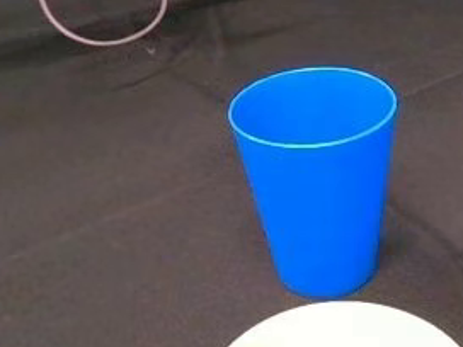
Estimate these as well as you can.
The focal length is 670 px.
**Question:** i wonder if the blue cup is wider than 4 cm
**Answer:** yes

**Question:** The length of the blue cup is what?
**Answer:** around 9 cm

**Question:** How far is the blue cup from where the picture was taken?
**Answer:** around 29 cm

